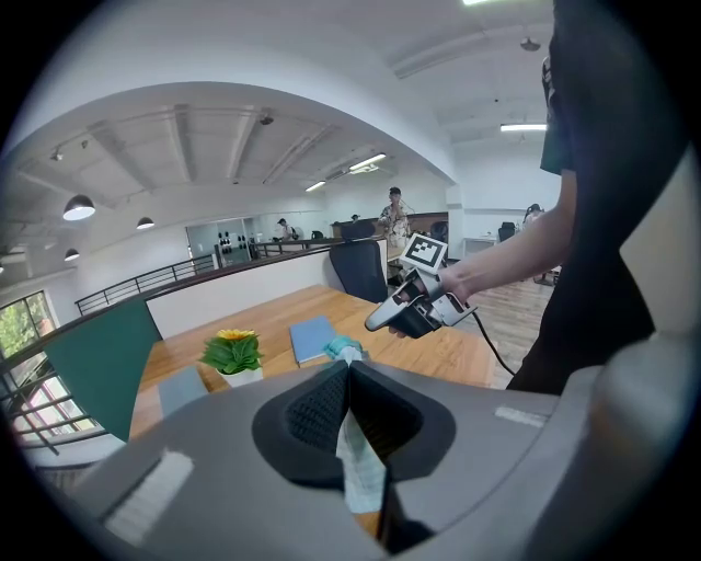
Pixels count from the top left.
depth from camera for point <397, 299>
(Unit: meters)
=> 0.26
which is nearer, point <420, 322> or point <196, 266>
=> point <420, 322>
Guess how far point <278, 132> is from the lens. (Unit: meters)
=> 2.71
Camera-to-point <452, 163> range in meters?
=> 3.06
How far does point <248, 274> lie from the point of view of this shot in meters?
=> 0.78
